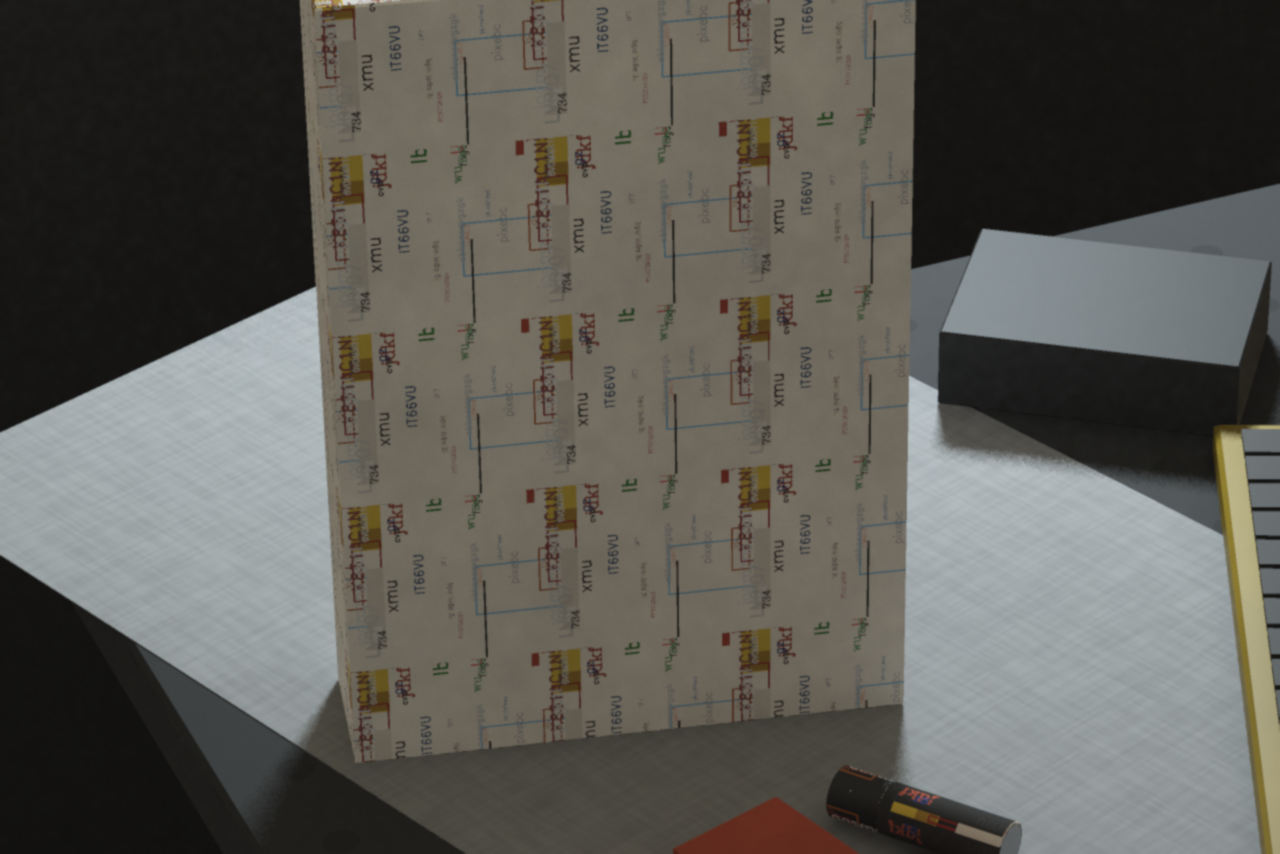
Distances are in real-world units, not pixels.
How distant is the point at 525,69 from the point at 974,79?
81.1 centimetres

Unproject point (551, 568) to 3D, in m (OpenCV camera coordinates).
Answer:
(-0.030, 0.048, 1.665)

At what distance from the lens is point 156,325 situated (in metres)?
2.231

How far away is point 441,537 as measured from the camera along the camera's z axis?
165.1cm

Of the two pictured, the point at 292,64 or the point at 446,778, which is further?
the point at 292,64

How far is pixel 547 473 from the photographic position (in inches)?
64.76

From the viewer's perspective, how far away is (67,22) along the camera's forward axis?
2.137m

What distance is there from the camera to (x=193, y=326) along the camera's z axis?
2239 millimetres

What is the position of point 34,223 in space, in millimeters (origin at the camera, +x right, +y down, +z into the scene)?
(-268, -90, 2179)

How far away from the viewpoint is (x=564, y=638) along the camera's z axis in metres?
1.681

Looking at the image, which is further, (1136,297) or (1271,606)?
(1136,297)

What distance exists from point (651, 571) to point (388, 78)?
0.213m

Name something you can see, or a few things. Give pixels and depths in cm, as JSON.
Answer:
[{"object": "box", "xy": [1104, 332], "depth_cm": 187.1}]

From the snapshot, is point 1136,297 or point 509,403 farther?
point 1136,297

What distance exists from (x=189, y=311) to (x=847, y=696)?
23.92 inches

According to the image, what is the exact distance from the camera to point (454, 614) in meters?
1.668

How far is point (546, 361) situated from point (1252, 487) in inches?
12.50

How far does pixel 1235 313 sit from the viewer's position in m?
1.882
